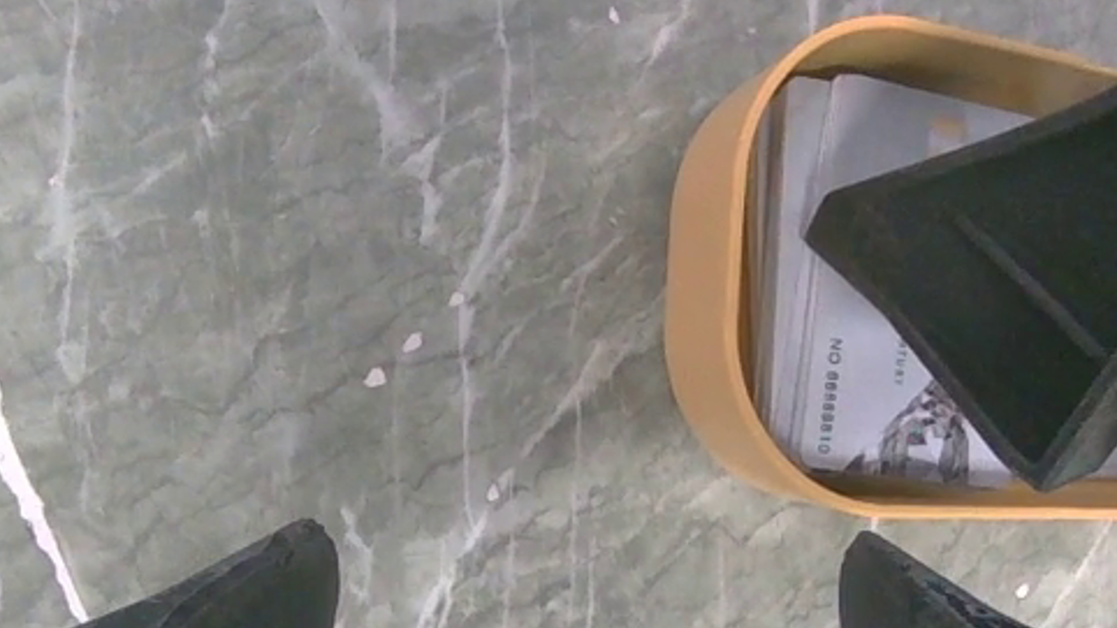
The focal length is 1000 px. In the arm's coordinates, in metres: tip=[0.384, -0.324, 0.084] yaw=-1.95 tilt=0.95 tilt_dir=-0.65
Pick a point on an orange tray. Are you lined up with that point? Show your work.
Orange tray: pixel (958, 63)
Spot straight below the gripper: (475, 513)
Gap right in the picture ≈ 0.095 m
Gap up in the picture ≈ 0.098 m
Picture right, in the arm's axes = (cos(yaw), sin(yaw)) = (cos(-1.95), sin(-1.95)) = (-0.370, -0.929)
Picture up, in the arm's axes = (-sin(yaw), cos(yaw)) = (0.929, -0.370)
Move = gap right × picture right + gap up × picture up = 0.095 × (-0.370, -0.929) + 0.098 × (0.929, -0.370) = (0.056, -0.125) m
Goal = tip + move = (0.384, -0.324) + (0.056, -0.125) = (0.440, -0.449) m
Distance to move = √(0.056² + (-0.125)²) = 0.137 m
Lined up (within 0.02 m)? 0.137 ≥ 0.02, so no
